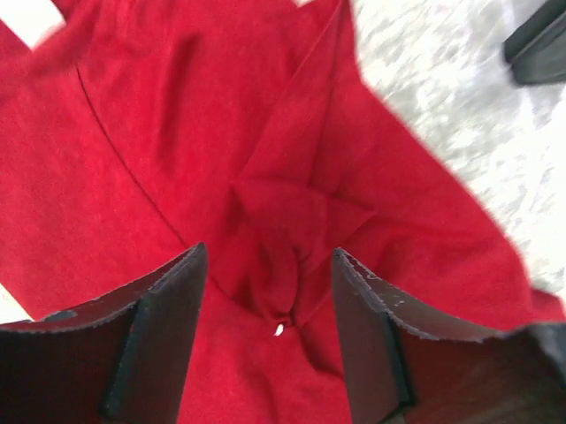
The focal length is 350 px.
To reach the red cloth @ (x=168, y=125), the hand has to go left.
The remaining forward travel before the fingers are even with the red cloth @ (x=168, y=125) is 3.5 in.
